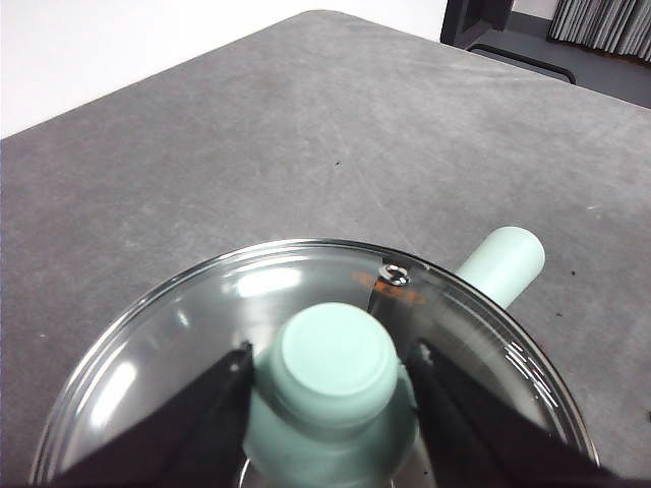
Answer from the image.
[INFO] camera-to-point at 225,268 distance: 18 cm
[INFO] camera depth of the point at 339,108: 57 cm
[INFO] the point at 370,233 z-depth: 41 cm
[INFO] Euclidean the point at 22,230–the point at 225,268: 30 cm
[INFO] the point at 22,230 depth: 39 cm
